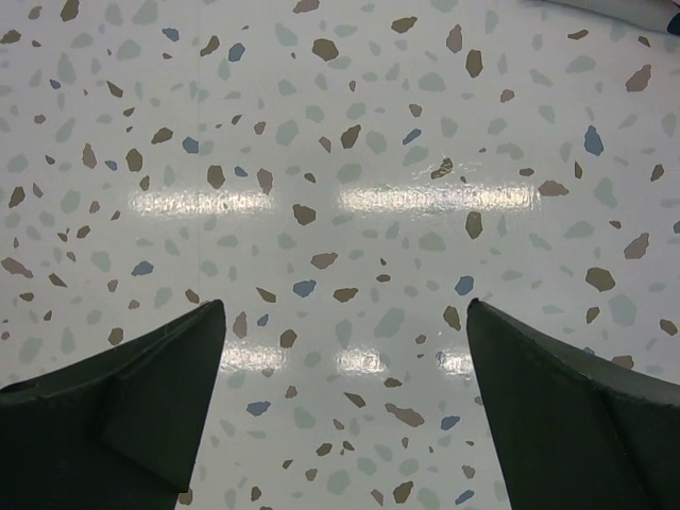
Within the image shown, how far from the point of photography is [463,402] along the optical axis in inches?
12.27

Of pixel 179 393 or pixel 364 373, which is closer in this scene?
pixel 179 393

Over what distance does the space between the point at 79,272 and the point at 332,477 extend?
265mm

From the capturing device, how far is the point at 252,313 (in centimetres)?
32.9

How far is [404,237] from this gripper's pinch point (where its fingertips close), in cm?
17.5

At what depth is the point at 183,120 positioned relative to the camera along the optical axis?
0.33 meters

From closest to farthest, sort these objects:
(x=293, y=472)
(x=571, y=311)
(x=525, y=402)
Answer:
1. (x=525, y=402)
2. (x=571, y=311)
3. (x=293, y=472)

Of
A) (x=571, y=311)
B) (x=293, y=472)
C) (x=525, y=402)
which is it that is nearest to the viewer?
(x=525, y=402)

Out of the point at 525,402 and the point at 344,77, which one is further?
the point at 344,77

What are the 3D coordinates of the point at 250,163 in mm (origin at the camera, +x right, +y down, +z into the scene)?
(-77, -77, 327)

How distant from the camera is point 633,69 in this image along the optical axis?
0.29 meters

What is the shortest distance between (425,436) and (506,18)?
1.038 feet

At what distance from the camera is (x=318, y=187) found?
1.054 feet

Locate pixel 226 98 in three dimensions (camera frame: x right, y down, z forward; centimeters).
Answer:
(-9.6, -12.9, 32.8)

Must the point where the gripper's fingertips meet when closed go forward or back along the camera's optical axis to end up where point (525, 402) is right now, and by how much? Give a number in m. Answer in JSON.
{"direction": "back", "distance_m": 0.048}

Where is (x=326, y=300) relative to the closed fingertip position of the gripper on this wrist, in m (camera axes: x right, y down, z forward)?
(-0.015, 0.012, 0.173)

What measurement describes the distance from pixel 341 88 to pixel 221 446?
0.30 metres

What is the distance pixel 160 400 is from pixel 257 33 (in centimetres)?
31.0

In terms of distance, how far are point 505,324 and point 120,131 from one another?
343 millimetres

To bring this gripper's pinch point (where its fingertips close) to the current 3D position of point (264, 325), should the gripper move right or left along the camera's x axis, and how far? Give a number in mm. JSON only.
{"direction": "left", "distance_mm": 65}

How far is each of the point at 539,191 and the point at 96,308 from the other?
0.36 meters

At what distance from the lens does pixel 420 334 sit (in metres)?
0.32

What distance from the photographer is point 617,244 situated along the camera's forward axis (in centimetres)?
29.8

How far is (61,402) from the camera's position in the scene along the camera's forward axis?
0.07 m

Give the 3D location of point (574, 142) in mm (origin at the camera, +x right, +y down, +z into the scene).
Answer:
(164, -86, 300)

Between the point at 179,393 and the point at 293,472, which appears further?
the point at 293,472

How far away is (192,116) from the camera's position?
33.1 centimetres
